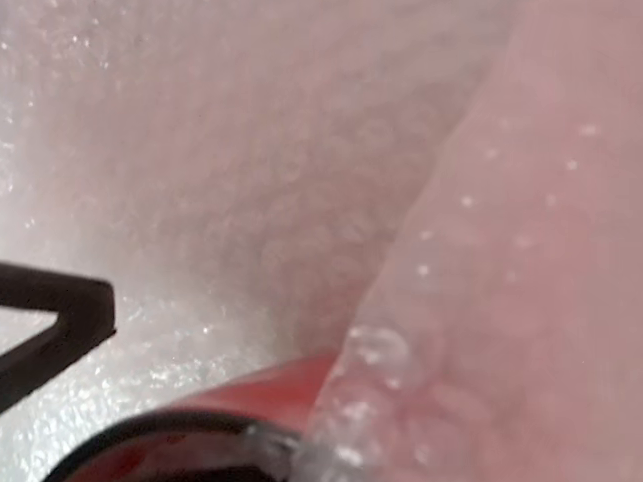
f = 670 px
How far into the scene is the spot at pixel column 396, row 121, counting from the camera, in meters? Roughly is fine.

0.18 m.

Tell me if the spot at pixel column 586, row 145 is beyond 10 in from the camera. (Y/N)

N.

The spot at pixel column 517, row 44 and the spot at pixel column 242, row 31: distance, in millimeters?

75 mm.

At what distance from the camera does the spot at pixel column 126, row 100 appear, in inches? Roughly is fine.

8 in.

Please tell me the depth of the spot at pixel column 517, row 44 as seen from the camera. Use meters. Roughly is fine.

0.17 m.

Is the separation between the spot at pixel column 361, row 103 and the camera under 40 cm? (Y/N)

Y.

